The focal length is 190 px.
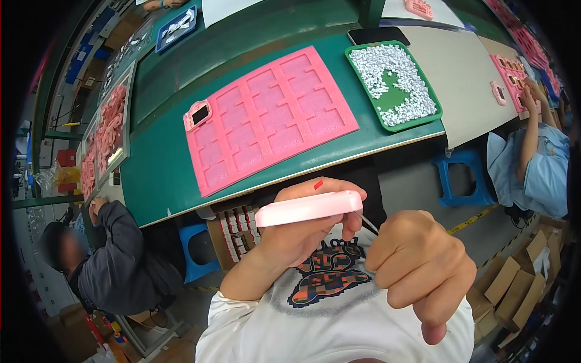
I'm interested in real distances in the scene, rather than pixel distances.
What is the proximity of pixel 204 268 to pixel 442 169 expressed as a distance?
5.049 feet

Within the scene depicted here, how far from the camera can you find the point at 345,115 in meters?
0.34

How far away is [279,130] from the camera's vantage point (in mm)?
362

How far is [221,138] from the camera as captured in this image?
0.38m

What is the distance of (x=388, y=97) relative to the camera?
324 millimetres

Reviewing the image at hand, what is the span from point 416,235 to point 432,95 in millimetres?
373

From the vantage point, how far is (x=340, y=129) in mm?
341

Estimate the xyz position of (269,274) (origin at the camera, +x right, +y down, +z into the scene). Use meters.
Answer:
(-0.039, 0.122, 0.242)

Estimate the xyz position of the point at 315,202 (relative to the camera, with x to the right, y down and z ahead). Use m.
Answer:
(0.013, 0.010, 0.131)

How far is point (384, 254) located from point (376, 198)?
0.48m

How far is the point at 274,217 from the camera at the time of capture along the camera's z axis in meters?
0.13

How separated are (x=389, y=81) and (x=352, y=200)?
1.146 feet

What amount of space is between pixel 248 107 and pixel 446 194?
3.813 ft

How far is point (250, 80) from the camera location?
0.37 meters

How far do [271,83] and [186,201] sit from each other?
1.192 feet

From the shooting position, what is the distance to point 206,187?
0.39m

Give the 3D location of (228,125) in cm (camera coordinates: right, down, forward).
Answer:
(-15.3, -14.1, 38.0)

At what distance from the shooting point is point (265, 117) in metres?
0.36
